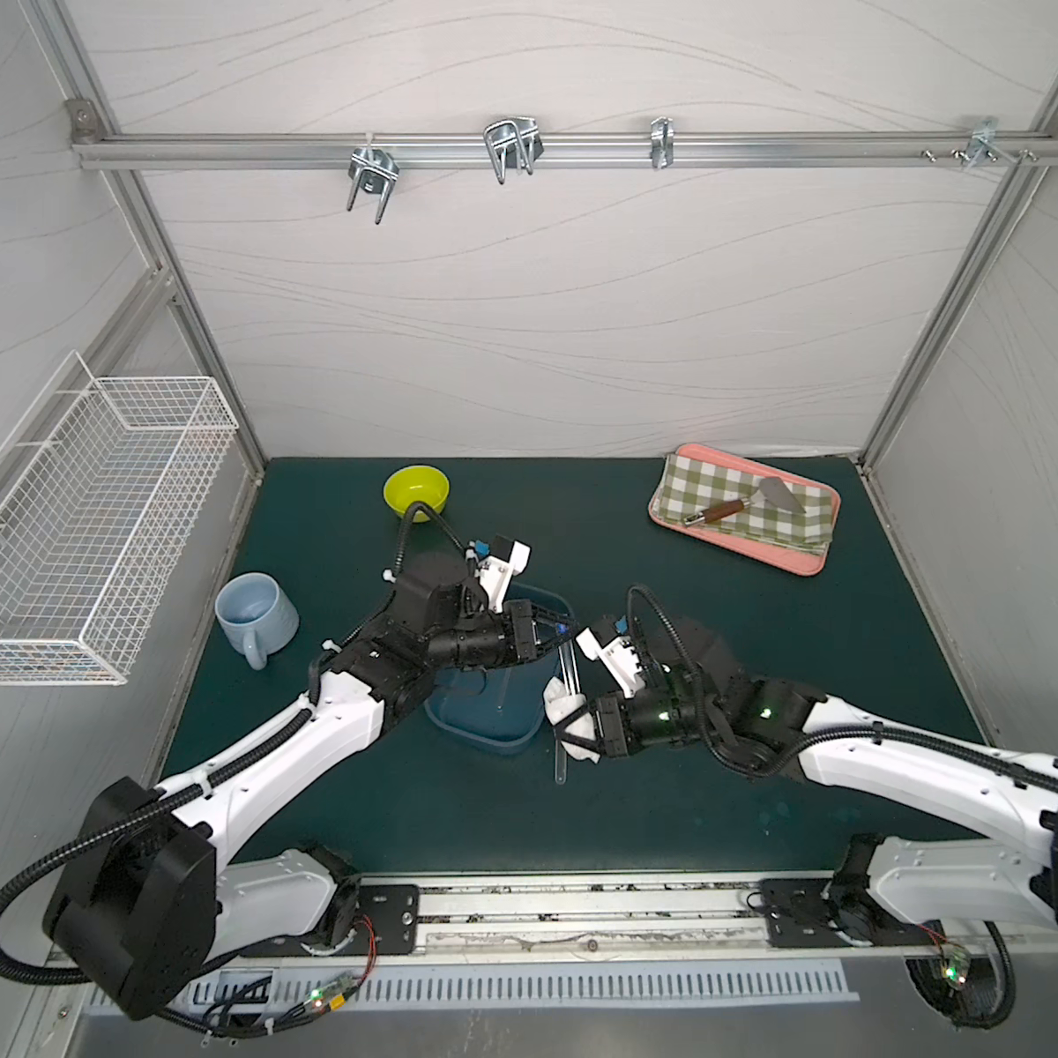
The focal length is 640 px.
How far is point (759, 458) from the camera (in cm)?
126.2
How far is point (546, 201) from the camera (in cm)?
88.7
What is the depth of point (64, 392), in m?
0.75
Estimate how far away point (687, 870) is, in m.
0.80
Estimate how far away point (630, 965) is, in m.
0.73
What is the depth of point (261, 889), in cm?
54.3
